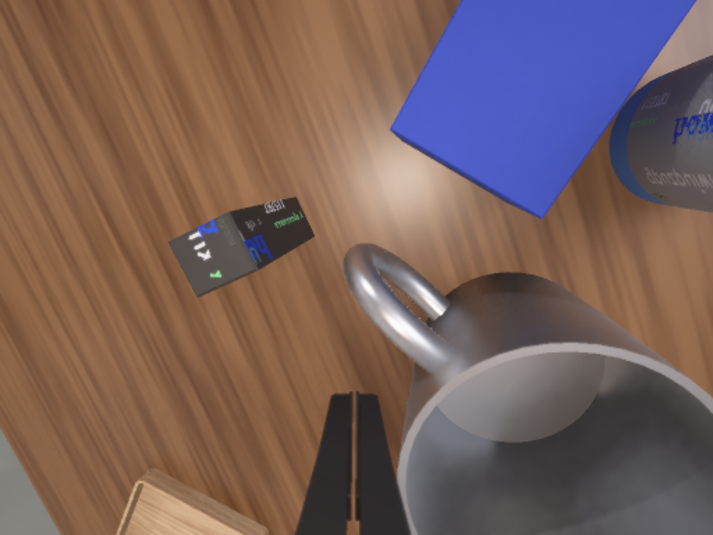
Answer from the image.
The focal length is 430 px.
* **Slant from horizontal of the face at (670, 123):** 90°
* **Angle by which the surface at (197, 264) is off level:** 0°
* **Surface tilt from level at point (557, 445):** 87°
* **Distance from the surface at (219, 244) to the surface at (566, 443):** 6 inches
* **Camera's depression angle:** 74°
